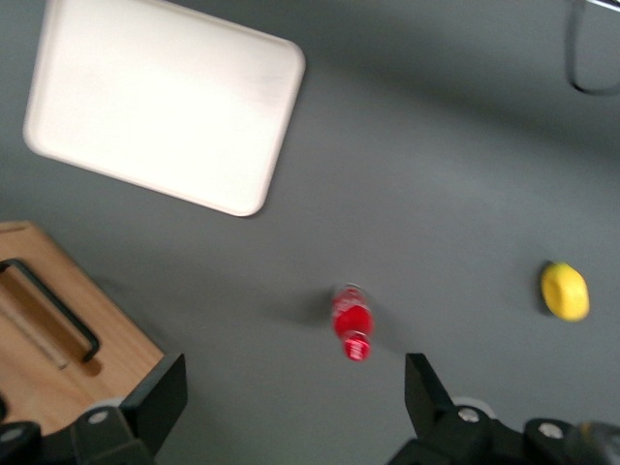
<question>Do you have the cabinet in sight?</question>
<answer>Yes</answer>
